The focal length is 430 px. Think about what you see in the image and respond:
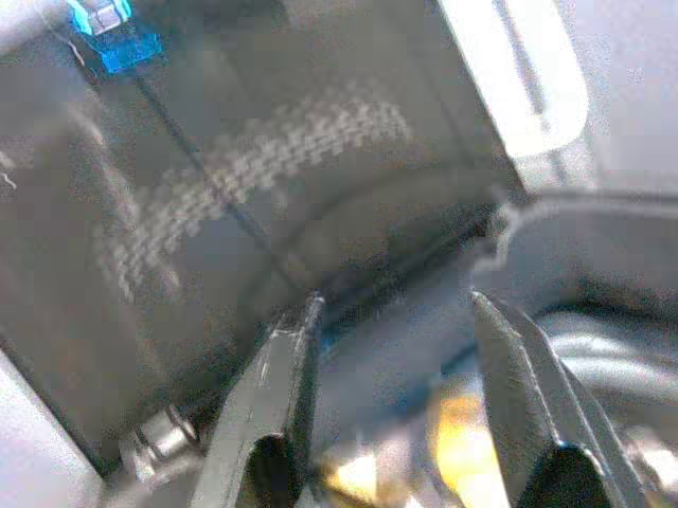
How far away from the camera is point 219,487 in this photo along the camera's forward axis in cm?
6.2

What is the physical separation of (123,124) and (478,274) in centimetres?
28.1

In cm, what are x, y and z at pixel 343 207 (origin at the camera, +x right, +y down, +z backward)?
(-0.1, -3.4, -34.6)

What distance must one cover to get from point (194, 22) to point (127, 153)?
91mm

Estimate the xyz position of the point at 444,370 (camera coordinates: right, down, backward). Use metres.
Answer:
(0.082, 0.100, -0.358)

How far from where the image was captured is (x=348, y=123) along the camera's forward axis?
33.5 centimetres

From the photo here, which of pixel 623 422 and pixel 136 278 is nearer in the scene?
pixel 136 278

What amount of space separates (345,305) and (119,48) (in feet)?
0.746

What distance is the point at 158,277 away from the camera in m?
0.287

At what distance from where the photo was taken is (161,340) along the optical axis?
29.1 cm

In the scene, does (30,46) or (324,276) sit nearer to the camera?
(30,46)

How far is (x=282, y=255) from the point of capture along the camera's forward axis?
0.329 m

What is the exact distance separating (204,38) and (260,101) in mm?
50

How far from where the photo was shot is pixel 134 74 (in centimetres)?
25.8

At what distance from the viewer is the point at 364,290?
345mm

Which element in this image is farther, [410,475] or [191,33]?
[410,475]

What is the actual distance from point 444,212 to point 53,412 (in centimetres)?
31.9

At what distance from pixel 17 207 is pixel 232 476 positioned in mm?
255

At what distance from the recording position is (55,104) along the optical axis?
243 mm

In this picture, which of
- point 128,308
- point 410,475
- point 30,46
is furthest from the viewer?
point 410,475

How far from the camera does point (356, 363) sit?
32.6cm

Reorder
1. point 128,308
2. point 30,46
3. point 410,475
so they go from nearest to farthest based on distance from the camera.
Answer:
point 30,46 < point 128,308 < point 410,475

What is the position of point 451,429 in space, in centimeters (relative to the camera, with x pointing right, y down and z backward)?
(8.8, 14.8, -35.9)
